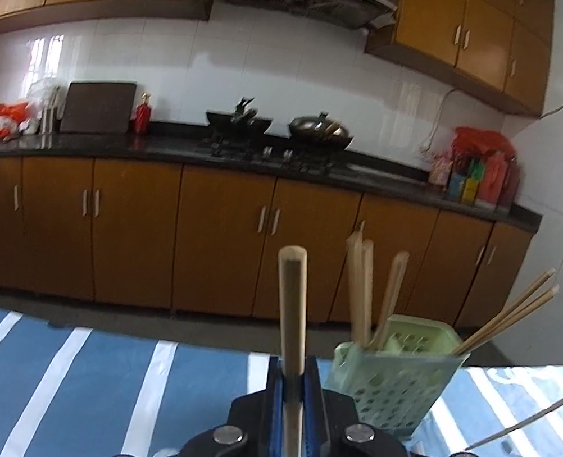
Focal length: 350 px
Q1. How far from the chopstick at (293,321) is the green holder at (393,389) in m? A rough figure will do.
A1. 0.3 meters.

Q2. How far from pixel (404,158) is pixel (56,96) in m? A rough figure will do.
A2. 2.1 meters.

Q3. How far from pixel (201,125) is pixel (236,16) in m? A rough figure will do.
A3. 0.7 meters.

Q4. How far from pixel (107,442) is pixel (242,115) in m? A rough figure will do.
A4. 1.3 meters.

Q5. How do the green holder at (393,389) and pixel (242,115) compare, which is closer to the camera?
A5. The green holder at (393,389).

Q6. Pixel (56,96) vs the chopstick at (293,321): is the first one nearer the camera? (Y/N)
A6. N.

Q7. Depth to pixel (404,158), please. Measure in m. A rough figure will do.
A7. 2.0 meters.

